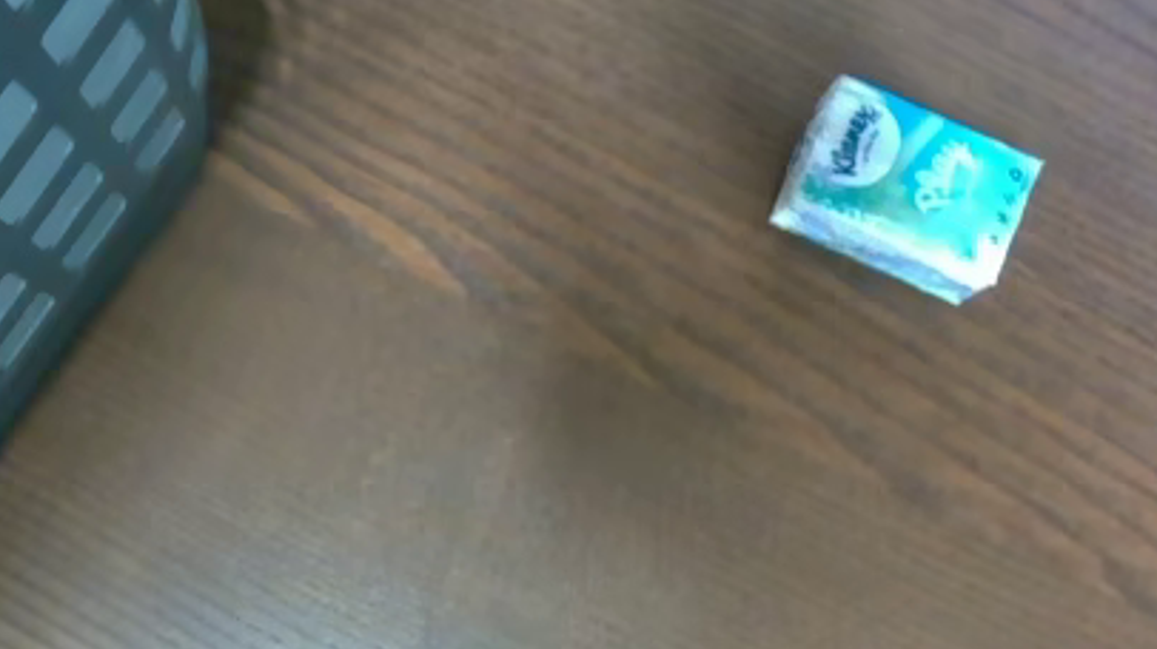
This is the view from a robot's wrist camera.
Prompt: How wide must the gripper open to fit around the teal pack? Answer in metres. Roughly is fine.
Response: ~0.05 metres

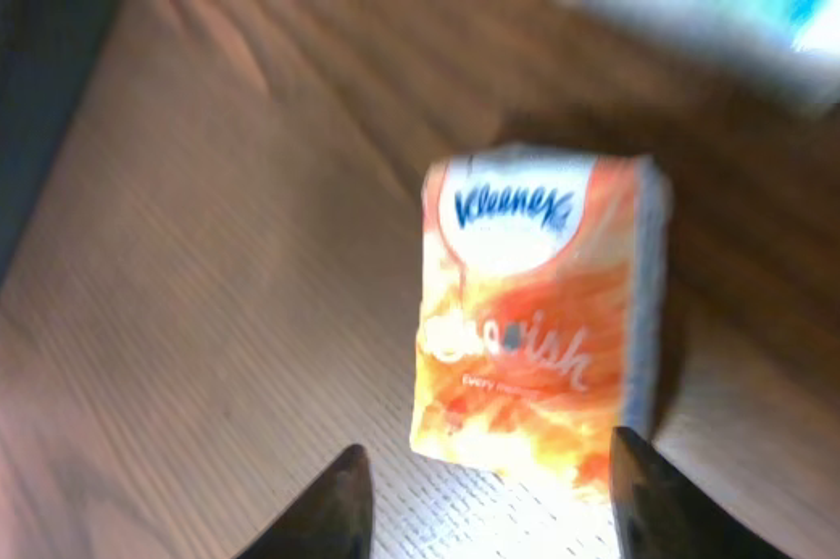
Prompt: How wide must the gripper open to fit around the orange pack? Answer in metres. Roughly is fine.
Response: ~0.06 metres

